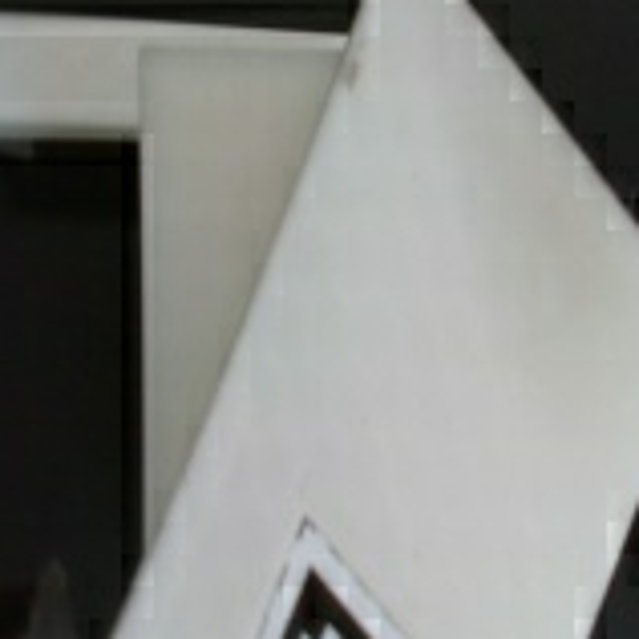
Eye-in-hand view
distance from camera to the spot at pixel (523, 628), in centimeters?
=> 9.4cm
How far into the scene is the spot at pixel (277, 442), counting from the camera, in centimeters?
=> 9.1cm
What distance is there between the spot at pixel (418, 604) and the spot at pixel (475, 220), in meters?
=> 0.033m
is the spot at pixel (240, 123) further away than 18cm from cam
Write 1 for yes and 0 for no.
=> 0
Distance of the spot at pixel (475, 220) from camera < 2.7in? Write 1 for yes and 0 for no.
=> 0
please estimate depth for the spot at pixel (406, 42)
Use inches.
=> 3.5in
